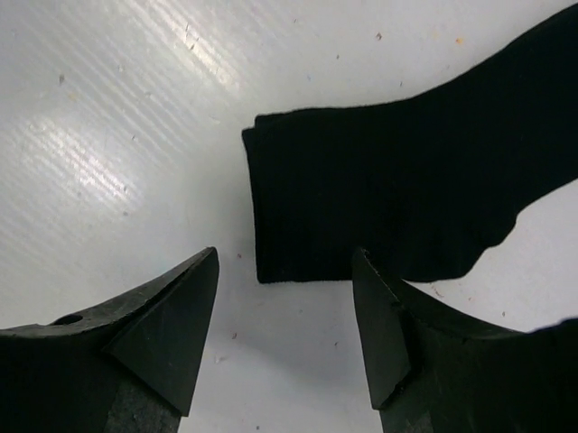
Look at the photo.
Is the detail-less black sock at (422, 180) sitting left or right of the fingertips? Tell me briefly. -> Hmm, right.
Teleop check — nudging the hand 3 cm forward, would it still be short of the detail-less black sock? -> Yes.
